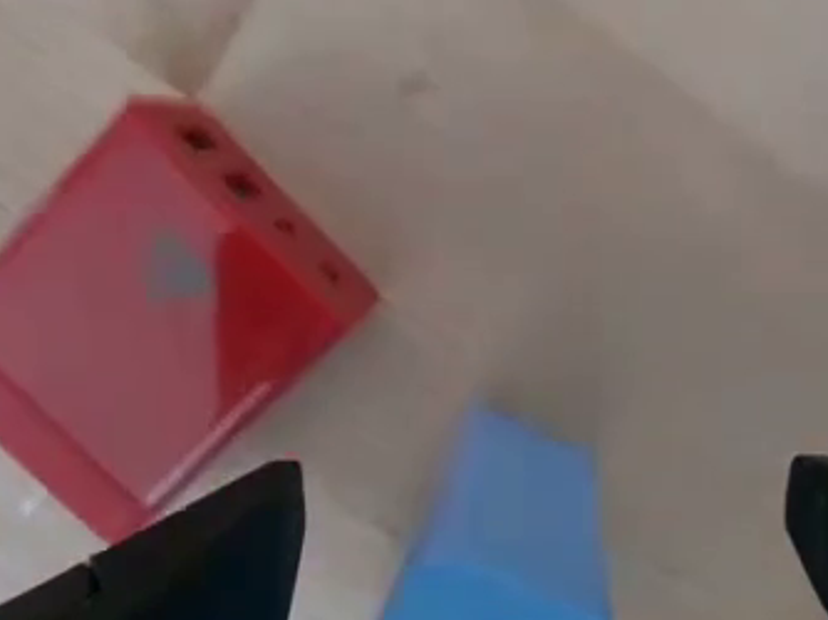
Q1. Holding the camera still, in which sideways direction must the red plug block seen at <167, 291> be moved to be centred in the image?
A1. right

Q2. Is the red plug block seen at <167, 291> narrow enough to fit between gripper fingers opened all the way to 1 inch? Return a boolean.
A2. false

